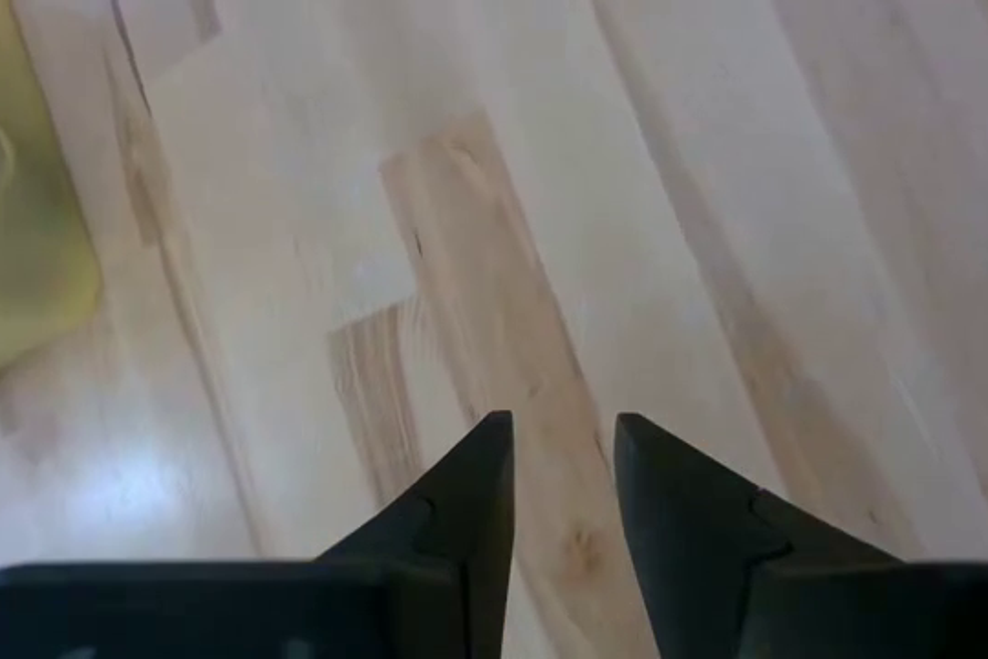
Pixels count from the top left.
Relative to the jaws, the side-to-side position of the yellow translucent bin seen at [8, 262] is 193 mm left.
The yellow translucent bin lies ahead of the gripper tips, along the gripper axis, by 111 mm.
